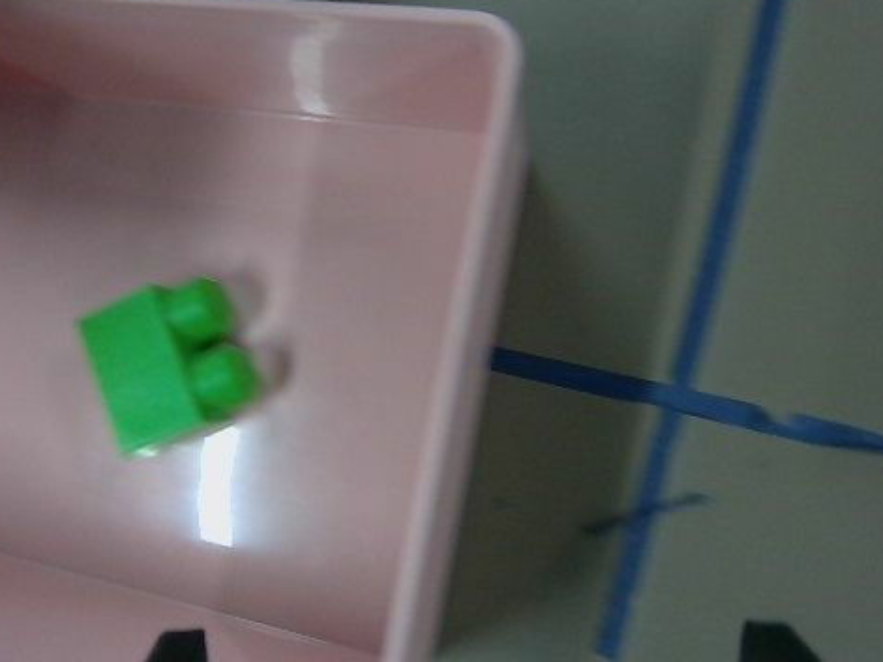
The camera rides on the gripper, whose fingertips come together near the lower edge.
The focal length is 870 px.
Is the green block sitting left or right of the fingertips? Reply in plain English.
Answer:
The answer is left.
Along the approach direction, how far is the green block past the fingertips? No need to be exact. Reply in plain English.
Answer:
Approximately 19 cm.
wrist camera: gripper needs up or down to point at the green block? Reply in plain English.
Answer:
Up, in the camera frame.
